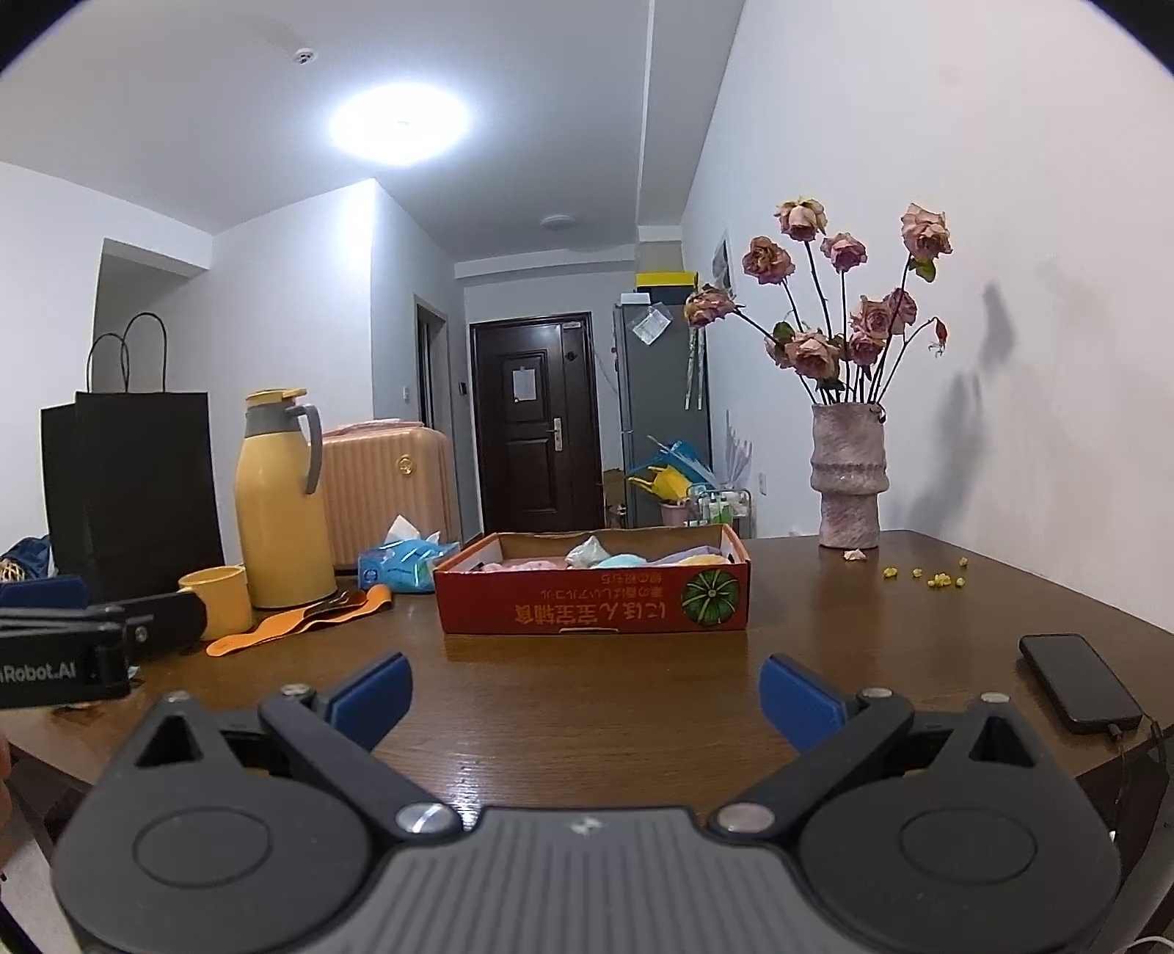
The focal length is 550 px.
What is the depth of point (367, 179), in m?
2.66
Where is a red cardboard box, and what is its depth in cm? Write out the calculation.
Pixel: (646, 597)
Opposite edges: (435, 585), (749, 577)
Size in pixels = √((749 − 435)² + (585 − 577)²) = 314 px
Actual size ≈ 31.7 cm
Distance = focal length × actual size / size in pixels = 550 × 31.7 / 314 = 55.5 cm
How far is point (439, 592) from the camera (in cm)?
55.4
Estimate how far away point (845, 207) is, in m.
1.02
